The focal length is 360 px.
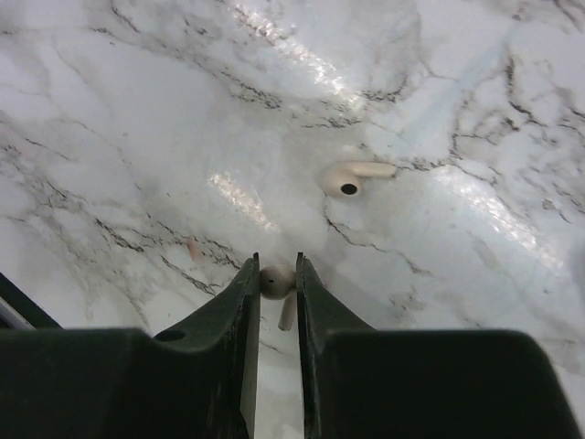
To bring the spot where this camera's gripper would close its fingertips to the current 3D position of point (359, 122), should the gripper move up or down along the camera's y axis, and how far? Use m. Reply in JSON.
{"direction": "up", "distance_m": 0.063}

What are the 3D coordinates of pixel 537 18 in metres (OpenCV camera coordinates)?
(0.095, -0.079, 0.139)

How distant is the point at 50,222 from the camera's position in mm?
191

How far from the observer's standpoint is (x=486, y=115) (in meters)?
0.148

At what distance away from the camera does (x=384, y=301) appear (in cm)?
16.8

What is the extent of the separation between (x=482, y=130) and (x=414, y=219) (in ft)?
0.152

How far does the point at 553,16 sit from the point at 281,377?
198 mm

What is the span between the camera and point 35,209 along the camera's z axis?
19.2 cm

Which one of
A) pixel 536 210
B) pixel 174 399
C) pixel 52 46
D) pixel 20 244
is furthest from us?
pixel 20 244

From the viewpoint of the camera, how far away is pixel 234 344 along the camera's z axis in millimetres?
74

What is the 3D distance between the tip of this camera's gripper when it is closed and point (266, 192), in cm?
3.9

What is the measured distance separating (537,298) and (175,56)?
0.197 m

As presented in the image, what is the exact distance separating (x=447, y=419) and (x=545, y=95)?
15.9cm

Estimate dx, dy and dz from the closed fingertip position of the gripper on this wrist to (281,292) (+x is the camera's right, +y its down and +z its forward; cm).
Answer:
(0.1, 1.0, 0.1)

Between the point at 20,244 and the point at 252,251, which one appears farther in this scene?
the point at 20,244

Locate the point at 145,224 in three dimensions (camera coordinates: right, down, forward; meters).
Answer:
(-0.076, 0.002, 0.182)

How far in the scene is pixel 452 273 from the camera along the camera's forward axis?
161 millimetres

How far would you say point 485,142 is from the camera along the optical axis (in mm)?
149

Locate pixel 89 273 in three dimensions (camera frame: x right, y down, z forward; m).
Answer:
(-0.111, 0.028, 0.192)

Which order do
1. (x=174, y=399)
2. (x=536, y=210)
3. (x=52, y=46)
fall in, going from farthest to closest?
(x=52, y=46) → (x=536, y=210) → (x=174, y=399)

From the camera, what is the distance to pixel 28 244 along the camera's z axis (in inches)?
7.72

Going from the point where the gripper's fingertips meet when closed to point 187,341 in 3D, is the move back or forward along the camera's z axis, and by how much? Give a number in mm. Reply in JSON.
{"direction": "back", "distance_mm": 80}

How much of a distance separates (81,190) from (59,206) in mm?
17

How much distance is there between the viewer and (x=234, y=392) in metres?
0.071

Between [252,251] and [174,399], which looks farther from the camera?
[252,251]

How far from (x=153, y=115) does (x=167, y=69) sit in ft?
0.075

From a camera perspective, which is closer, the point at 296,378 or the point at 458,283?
the point at 458,283
